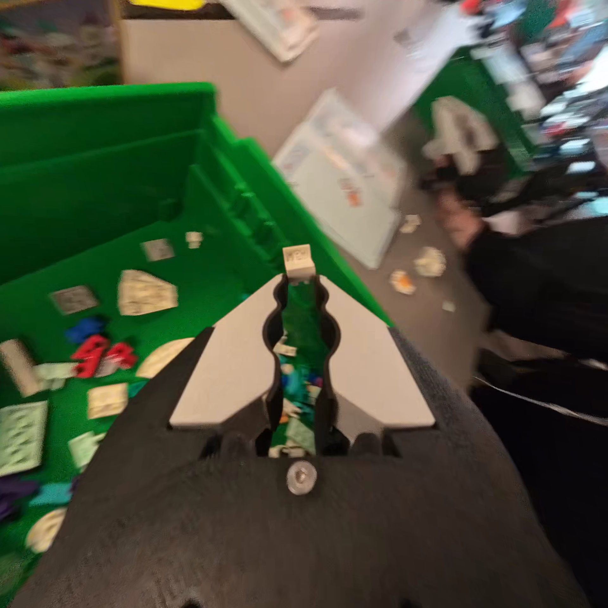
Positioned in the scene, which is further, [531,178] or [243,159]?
[531,178]

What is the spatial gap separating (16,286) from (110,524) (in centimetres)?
18.0

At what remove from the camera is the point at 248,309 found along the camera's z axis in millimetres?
104

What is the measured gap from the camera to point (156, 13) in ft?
0.871

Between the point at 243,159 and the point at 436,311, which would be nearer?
the point at 243,159

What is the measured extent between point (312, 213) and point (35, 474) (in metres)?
0.295

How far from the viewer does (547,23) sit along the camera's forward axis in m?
2.543

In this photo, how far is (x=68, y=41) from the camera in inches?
6.33

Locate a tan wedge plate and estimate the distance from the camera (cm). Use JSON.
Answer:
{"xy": [146, 292], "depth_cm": 18.3}

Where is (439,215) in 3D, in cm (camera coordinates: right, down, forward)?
(24.5, -16.0, 46.2)

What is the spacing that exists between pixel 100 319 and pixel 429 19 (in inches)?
50.51

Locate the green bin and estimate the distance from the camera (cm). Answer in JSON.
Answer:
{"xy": [98, 184], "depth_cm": 14.2}

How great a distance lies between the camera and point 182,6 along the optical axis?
28.5 cm

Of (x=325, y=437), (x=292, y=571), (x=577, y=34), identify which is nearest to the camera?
(x=292, y=571)

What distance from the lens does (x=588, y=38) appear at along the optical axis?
3152mm

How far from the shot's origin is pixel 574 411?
306mm

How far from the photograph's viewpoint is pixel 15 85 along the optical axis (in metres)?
0.155

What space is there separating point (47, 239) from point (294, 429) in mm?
208

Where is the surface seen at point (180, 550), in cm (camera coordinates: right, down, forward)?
(-2.0, 4.0, 4.1)
